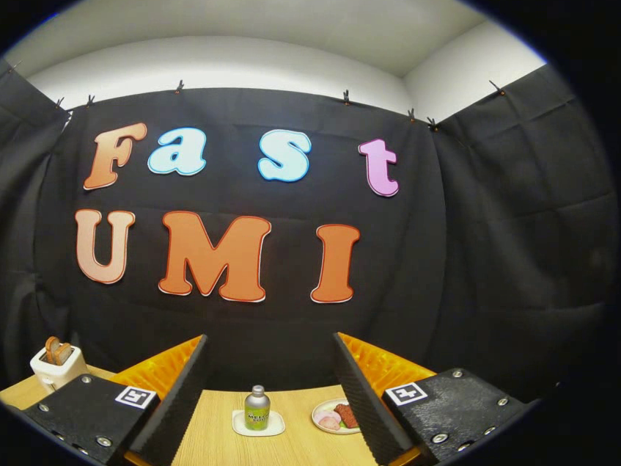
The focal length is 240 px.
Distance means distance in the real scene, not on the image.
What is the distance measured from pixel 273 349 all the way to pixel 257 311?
0.171m

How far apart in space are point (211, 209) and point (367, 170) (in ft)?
2.028

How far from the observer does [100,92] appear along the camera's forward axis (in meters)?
0.827

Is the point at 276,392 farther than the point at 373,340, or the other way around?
the point at 373,340

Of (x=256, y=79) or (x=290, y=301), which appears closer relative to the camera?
(x=290, y=301)

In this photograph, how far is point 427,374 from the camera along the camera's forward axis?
86 millimetres

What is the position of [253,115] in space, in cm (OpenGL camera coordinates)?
(-21.2, 55.2, -85.2)

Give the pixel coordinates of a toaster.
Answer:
[53,368]

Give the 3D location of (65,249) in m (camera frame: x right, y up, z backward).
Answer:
(-0.936, -0.065, -0.561)

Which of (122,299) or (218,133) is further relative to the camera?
(218,133)

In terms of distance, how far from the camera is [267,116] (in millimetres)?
868

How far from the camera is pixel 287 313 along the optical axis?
0.756 metres

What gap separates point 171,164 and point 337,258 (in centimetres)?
70.7

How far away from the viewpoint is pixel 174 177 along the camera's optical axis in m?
0.723

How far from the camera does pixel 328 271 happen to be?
32.06 inches

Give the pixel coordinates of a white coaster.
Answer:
(273, 428)

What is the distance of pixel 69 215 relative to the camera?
0.578m

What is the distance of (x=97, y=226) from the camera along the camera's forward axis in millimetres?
620

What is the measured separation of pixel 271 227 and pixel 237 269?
0.194 metres
